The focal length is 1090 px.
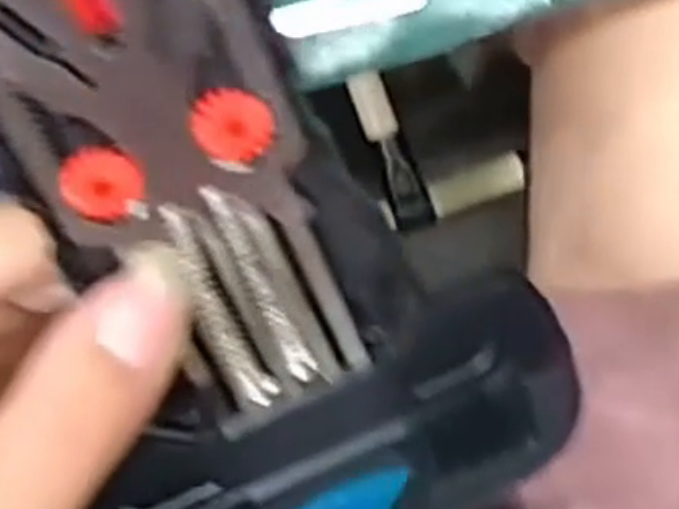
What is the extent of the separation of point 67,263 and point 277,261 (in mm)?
37

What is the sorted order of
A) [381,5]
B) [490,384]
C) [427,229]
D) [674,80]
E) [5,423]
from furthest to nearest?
[427,229] > [674,80] > [381,5] > [490,384] > [5,423]

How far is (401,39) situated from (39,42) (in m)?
0.17

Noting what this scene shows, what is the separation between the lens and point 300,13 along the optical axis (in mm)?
316

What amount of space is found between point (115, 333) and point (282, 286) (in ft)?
0.10

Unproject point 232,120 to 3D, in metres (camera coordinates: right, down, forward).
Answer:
(-0.018, -0.022, 0.177)

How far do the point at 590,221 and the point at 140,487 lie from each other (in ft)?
0.84

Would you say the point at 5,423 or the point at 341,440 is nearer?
the point at 5,423

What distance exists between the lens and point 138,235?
18.6cm

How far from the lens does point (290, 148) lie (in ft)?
0.60

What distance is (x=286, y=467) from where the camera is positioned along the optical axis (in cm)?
21.8

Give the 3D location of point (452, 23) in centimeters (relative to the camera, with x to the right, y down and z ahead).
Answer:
(3.4, -7.0, 32.3)

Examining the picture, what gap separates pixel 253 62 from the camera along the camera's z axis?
174 millimetres

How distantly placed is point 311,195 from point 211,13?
38mm

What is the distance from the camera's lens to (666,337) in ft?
1.36

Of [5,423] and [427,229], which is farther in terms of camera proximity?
[427,229]

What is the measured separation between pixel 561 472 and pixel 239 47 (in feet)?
1.12

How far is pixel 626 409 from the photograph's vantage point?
432 millimetres

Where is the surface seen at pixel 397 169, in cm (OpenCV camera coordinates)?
(4.7, -7.1, 88.1)

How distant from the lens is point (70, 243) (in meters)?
0.18

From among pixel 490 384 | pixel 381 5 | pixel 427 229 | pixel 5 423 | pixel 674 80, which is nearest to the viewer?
pixel 5 423

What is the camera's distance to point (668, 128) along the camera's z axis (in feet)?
1.28

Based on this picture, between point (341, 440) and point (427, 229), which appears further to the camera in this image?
point (427, 229)
